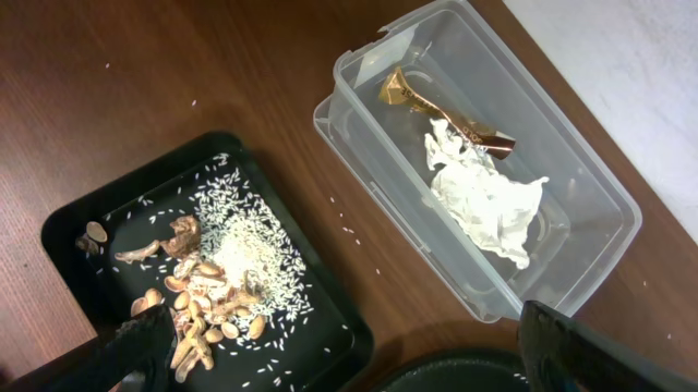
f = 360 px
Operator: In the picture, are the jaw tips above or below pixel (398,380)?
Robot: above
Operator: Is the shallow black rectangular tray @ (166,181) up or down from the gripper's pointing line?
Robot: down
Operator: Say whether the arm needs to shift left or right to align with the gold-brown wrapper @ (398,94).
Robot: right
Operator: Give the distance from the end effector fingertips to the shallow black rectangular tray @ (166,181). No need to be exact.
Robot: approx. 33 cm
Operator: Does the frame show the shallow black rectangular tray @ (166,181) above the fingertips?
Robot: yes
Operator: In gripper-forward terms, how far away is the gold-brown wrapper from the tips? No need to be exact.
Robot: approx. 37 cm
